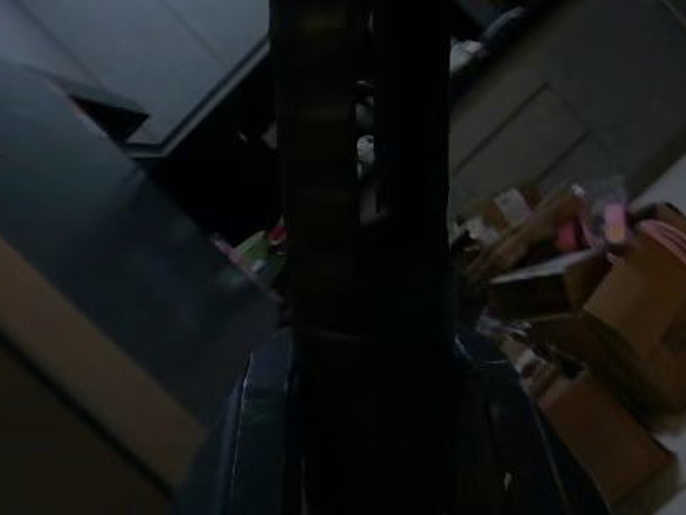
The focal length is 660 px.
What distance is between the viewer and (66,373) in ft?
1.532

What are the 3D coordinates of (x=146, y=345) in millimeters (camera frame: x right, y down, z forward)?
(-155, 70, 514)

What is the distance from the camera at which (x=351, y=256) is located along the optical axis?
0.078 meters

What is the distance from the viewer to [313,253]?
3.00 inches

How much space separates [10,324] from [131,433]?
11.6 centimetres

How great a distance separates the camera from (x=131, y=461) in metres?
0.478

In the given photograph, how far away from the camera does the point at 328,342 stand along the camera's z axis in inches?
3.36

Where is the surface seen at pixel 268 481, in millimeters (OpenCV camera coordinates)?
(-8, 24, 70)

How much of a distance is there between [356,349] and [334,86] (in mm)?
33

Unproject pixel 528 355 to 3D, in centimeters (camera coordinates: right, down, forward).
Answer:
(38.6, 20.5, 138.7)

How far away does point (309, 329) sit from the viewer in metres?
0.085

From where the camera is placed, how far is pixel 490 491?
7.2cm

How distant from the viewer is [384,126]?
0.079 metres

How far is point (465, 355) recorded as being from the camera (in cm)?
8.7
